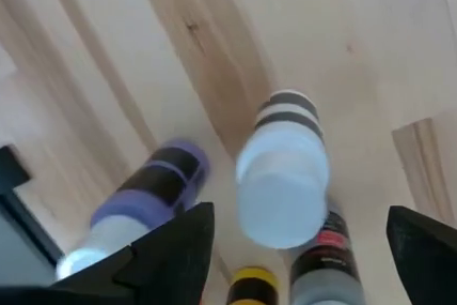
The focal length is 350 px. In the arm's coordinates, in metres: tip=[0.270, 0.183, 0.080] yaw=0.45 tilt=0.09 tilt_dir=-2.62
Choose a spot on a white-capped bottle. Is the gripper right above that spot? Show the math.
White-capped bottle: pixel (282, 184)
Where the gripper would land: (304, 218)
Gap right in the picture ≈ -0.007 m
Gap up in the picture ≈ 0.013 m
Picture right, in the arm's axes = (cos(yaw), sin(yaw)) = (cos(0.45), sin(0.45)) = (0.900, 0.435)
Picture up, in the arm's axes = (-sin(yaw), cos(yaw)) = (-0.435, 0.900)
Move = gap right × picture right + gap up × picture up = -0.007 × (0.900, 0.435) + 0.013 × (-0.435, 0.900) = (-0.012, 0.009) m
New position = tip + move = (0.270, 0.183) + (-0.012, 0.009) = (0.258, 0.192) m
Length of the move = √((-0.012)² + 0.009²) = 0.015 m
Lined up (within 0.02 m)? 0.015 < 0.02, so yes
